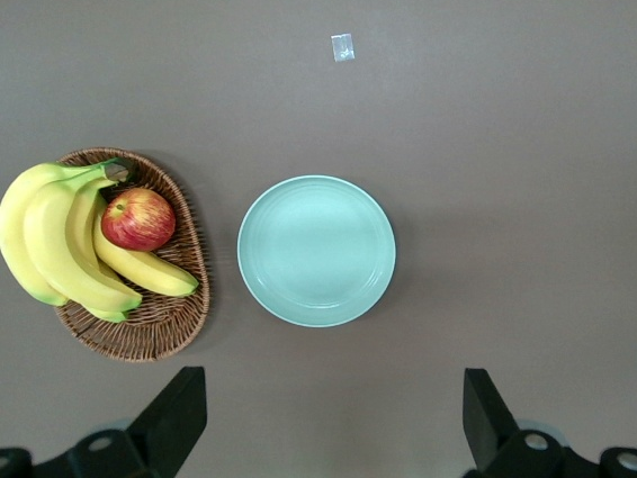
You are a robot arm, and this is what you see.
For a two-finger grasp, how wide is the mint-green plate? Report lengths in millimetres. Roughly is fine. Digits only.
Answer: 198
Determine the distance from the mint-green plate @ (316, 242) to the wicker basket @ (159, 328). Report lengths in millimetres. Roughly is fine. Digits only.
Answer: 245
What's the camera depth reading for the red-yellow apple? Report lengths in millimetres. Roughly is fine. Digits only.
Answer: 491
